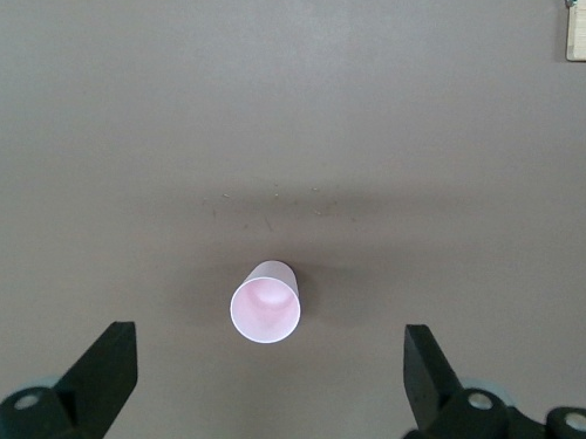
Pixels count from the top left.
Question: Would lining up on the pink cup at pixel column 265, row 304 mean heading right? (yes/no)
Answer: no

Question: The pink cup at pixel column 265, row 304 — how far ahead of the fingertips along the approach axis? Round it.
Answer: The pink cup at pixel column 265, row 304 is 15in ahead.

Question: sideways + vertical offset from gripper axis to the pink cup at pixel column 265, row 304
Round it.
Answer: Move the gripper 1in left and 6in down.

